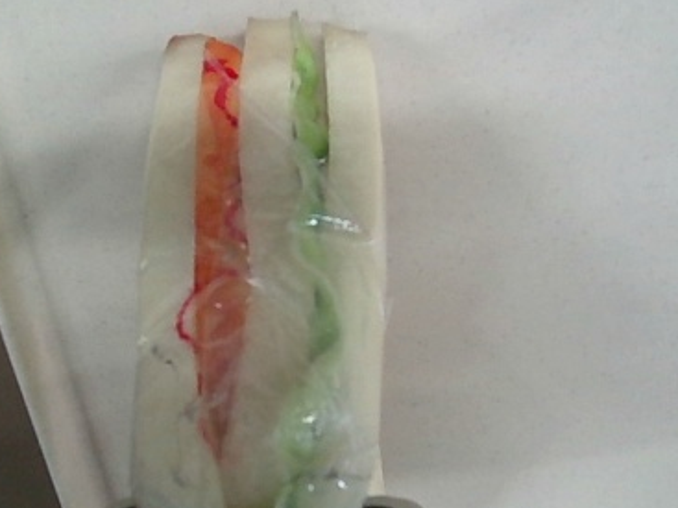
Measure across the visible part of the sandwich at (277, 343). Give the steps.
Real span ~ 4.5 cm
Opposite edges: (139, 339), (381, 347)
Apparent span = sqrt((381 - 139)**2 + (347 - 339)**2) = 242 px
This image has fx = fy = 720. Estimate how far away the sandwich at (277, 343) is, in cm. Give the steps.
Depth = focal length * real span / apparent span = 720 * 4.5 / 242 = 13.4 cm
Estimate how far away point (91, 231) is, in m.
0.21
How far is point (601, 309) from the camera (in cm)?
20.6
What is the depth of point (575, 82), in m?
0.19
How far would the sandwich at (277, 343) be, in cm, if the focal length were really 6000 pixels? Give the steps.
Depth = focal length * real span / apparent span = 6000 * 4.5 / 242 = 111.6 cm
